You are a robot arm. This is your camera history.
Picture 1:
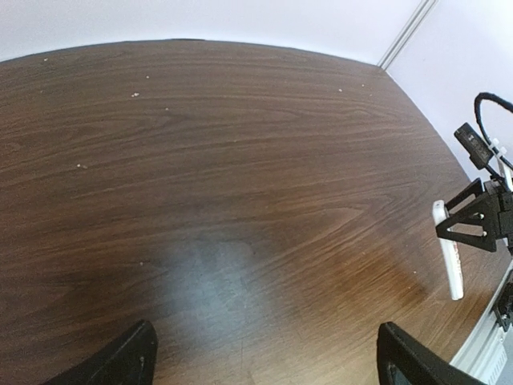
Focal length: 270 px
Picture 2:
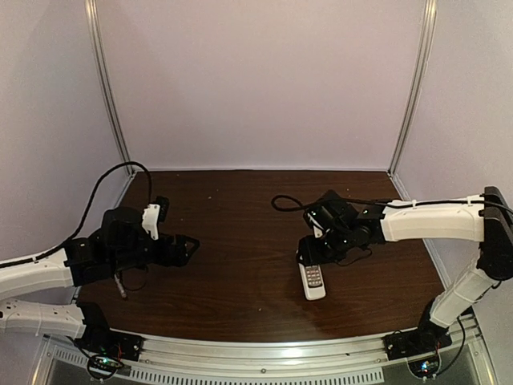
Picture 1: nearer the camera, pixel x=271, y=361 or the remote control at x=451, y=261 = Pixel x=271, y=361.
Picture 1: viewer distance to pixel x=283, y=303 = 0.26m.
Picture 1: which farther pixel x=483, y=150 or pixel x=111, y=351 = Pixel x=483, y=150.
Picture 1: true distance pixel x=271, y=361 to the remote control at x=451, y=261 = 0.25m.
